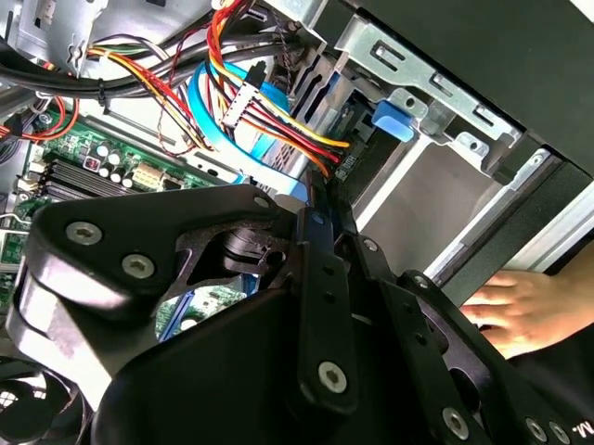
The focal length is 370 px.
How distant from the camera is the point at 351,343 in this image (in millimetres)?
75

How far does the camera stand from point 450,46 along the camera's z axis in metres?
0.12

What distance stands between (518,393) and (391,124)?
97mm

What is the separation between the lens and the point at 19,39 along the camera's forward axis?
19.8cm

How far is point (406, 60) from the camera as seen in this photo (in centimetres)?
12.2

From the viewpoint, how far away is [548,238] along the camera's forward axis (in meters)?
0.40

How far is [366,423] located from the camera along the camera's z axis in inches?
2.64

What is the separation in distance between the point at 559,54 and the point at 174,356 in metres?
0.15

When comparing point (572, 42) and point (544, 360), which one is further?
point (544, 360)

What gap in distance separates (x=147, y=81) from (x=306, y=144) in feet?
0.36

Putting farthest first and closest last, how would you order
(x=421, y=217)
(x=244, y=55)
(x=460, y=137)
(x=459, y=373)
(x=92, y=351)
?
1. (x=421, y=217)
2. (x=244, y=55)
3. (x=460, y=137)
4. (x=459, y=373)
5. (x=92, y=351)

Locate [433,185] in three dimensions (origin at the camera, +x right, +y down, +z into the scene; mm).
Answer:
(86, -22, 229)

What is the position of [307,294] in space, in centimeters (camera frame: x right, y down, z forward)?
(0.3, 1.7, 8.3)

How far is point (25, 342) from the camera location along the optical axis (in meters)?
0.08

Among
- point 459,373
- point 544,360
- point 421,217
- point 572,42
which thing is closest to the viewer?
point 459,373

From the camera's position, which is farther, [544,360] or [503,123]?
[544,360]

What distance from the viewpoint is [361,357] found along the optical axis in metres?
0.08

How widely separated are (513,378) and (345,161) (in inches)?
3.67

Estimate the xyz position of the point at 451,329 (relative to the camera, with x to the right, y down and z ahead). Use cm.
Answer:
(4.4, 3.1, 10.4)

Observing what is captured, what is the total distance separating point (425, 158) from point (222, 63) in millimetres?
162

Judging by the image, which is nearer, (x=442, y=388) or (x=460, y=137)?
(x=442, y=388)

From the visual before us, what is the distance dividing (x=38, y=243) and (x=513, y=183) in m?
0.17

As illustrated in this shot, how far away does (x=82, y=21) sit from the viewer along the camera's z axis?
198mm
